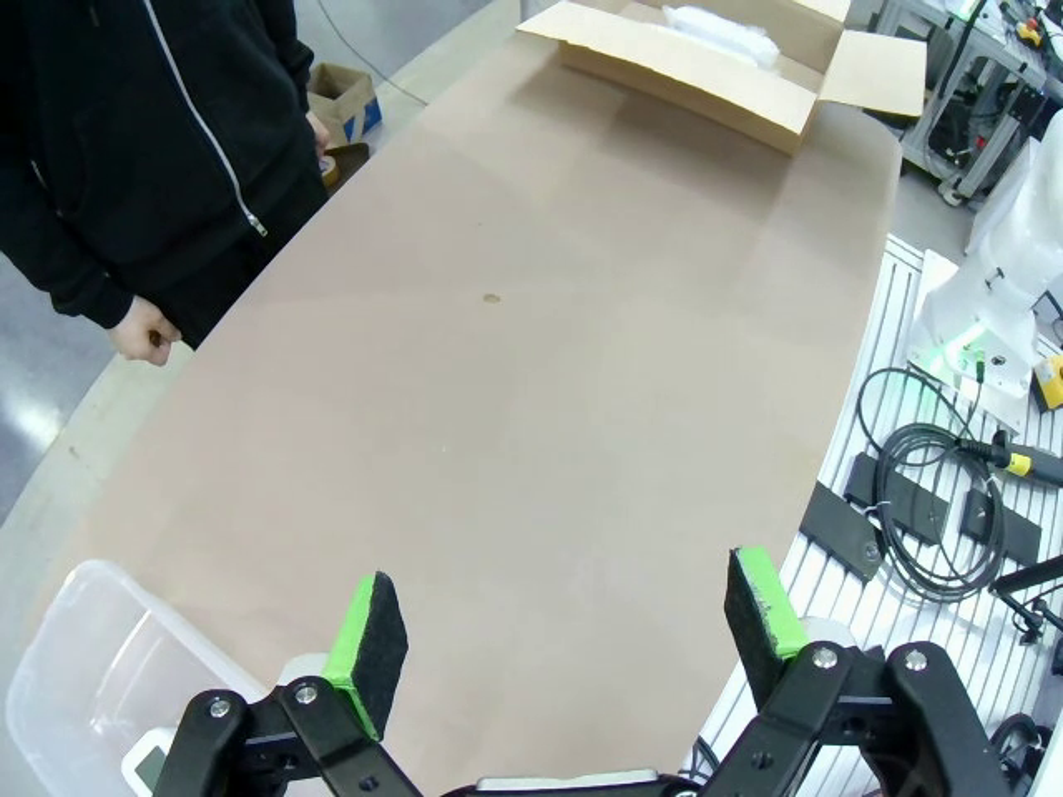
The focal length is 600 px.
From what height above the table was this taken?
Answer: 0.495 meters
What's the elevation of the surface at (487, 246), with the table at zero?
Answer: 0.000 meters
